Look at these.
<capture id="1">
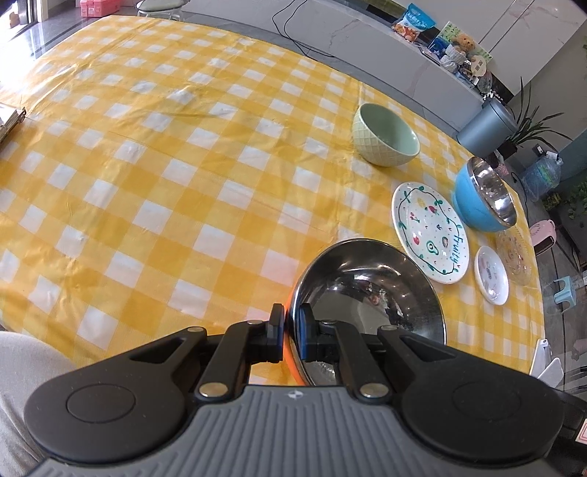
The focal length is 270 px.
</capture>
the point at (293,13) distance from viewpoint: 1160 mm
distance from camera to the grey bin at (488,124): 1241 mm
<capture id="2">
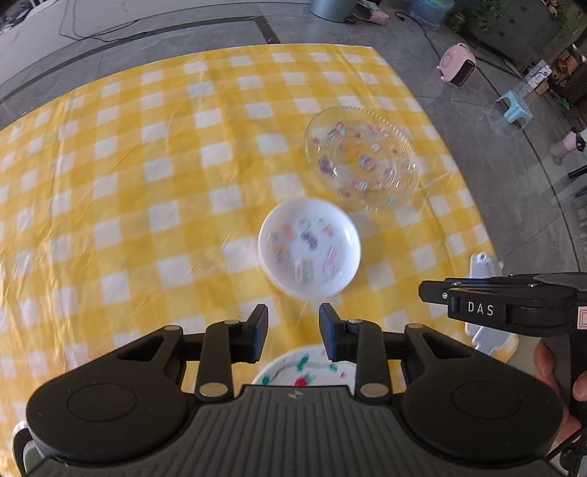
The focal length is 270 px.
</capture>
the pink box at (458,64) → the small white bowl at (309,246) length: 1492 mm
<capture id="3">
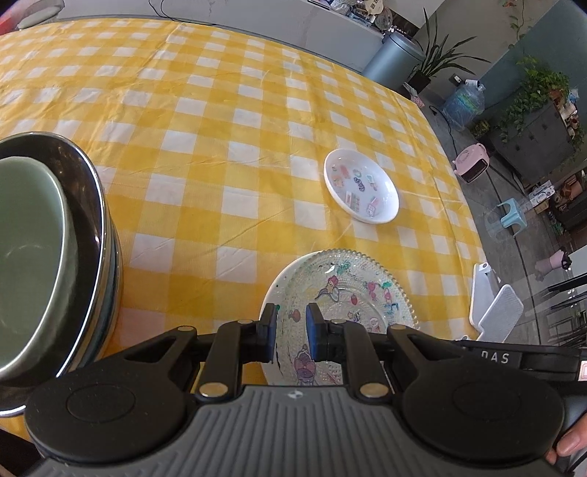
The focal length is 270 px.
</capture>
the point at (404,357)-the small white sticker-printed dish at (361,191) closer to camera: the point at (404,357)
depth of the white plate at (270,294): 184 mm
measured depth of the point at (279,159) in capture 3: 271 mm
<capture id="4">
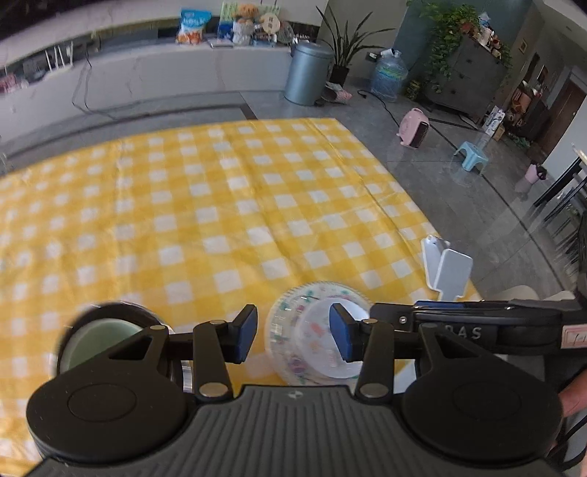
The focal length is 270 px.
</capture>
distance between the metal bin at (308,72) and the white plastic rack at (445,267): 1541 mm
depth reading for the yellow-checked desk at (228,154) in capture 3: 246 mm
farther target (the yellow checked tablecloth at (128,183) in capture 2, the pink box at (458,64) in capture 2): the pink box
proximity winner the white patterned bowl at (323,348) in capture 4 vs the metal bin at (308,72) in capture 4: the white patterned bowl
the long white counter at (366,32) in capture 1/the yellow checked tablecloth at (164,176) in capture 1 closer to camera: the yellow checked tablecloth
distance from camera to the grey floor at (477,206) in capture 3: 1412 mm
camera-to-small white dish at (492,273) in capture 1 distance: 364 mm
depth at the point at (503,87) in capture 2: 1457 mm
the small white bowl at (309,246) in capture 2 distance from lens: 269 mm
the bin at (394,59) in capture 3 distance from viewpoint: 1233 mm
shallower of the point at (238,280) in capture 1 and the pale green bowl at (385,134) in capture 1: the point at (238,280) in capture 1
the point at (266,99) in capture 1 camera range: 346 mm
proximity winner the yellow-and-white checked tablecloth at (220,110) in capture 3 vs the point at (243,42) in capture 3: the yellow-and-white checked tablecloth at (220,110) in capture 3
